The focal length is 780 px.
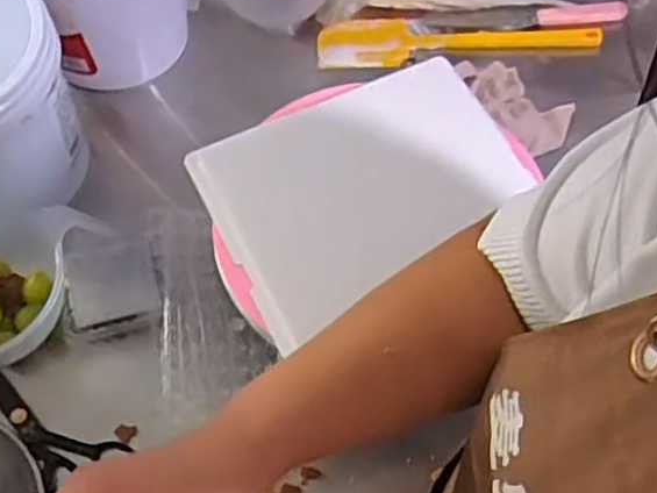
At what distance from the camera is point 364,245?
0.65m

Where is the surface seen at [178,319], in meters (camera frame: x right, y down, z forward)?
(-0.139, 0.067, 0.724)

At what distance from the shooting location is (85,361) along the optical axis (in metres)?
0.76

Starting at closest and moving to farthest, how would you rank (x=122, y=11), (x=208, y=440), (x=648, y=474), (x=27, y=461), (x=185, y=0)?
(x=648, y=474) → (x=208, y=440) → (x=27, y=461) → (x=122, y=11) → (x=185, y=0)

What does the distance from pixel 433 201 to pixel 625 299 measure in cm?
35.1

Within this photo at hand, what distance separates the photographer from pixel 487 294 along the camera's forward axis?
1.421 feet

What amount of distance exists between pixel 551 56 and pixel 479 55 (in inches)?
3.50

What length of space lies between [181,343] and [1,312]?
16.6 centimetres

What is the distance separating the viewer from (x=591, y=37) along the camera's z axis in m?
0.93

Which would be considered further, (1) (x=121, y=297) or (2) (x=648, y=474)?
(1) (x=121, y=297)

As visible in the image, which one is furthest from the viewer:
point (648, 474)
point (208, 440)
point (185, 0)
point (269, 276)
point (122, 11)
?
point (185, 0)

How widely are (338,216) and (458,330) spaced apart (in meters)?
0.24

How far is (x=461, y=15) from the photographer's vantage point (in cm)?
94.2

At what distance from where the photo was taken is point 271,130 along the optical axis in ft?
2.29

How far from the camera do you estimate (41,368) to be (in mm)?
761

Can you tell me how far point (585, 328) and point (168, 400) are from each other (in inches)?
17.34

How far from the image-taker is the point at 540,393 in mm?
361

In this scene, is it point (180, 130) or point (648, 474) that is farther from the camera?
point (180, 130)

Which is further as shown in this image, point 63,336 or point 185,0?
point 185,0

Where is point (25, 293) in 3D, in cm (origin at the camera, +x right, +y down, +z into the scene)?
(-28.2, 4.4, 73.0)

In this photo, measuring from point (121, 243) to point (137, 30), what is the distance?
24.2 centimetres

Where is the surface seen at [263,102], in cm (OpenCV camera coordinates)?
(-8.1, -17.9, 98.1)

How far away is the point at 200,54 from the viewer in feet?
3.06
